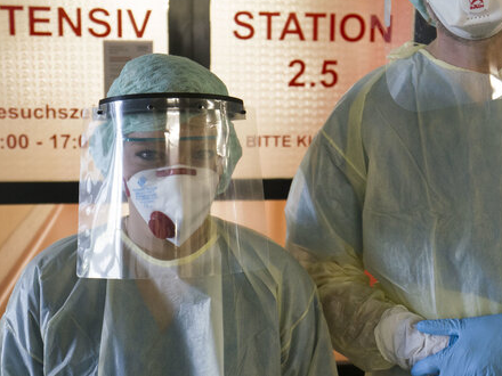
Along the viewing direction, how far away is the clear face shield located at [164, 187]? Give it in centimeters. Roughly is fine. 94 cm
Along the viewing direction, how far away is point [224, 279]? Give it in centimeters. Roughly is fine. 100 cm
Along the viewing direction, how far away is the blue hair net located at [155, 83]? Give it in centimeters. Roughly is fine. 98 cm
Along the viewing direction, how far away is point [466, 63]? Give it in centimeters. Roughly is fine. 106 cm
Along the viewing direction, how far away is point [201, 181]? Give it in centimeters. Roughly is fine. 96 cm
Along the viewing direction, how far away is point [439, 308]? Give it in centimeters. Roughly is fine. 103 cm
